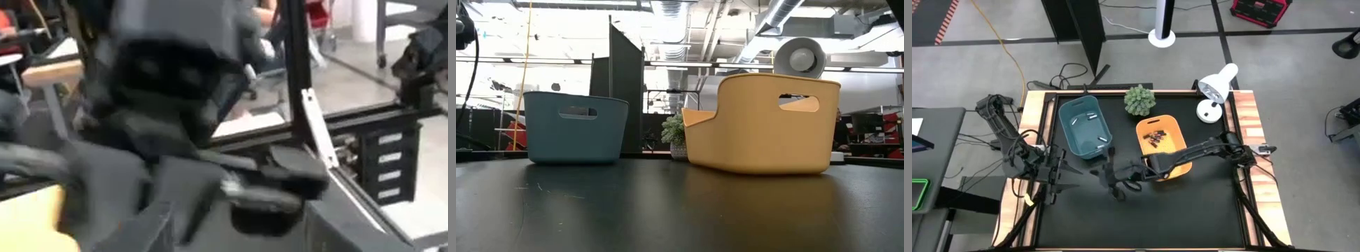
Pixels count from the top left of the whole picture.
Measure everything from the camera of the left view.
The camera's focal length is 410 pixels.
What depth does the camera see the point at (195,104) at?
The point at (195,104) sits 19.5 centimeters from the camera.
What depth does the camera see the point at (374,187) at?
The point at (374,187) sits 84.9 centimeters from the camera.
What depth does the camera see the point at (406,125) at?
The point at (406,125) sits 80.9 centimeters from the camera.
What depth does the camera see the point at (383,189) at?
The point at (383,189) sits 85.4 centimeters from the camera.
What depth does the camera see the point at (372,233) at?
The point at (372,233) sits 8.4 centimeters from the camera.
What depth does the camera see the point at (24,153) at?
The point at (24,153) sits 17.7 centimeters from the camera.
